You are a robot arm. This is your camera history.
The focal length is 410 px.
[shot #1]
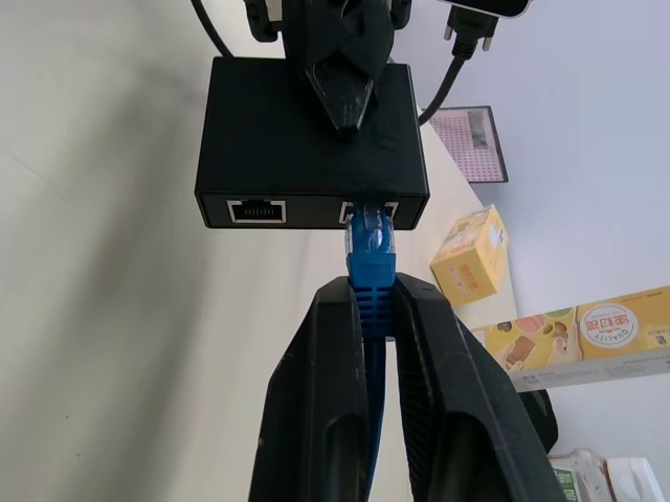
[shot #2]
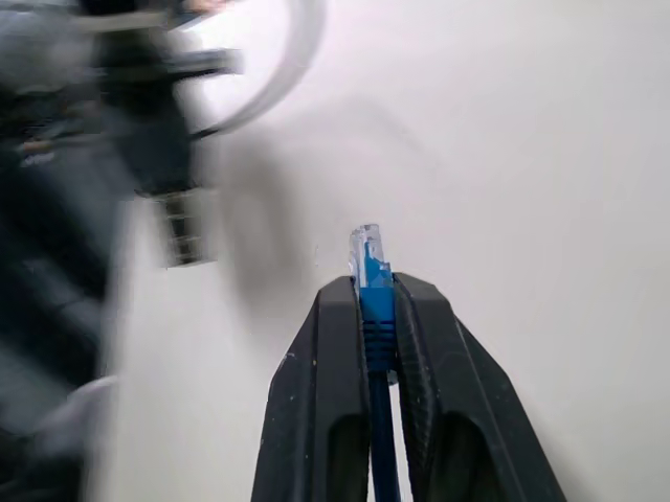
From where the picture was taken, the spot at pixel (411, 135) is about 11 inches away.
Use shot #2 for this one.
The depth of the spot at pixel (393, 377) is 3 inches.
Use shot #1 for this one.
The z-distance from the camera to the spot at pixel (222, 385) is 8 inches.
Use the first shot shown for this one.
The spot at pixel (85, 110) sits 8 inches from the camera.
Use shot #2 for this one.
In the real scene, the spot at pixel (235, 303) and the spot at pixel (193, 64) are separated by 5 inches, point to point.
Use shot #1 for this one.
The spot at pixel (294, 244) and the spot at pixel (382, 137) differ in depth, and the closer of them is the spot at pixel (382, 137).
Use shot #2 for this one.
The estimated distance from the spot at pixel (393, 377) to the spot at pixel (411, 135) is 9 inches.
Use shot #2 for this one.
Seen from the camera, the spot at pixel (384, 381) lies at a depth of 3 inches.
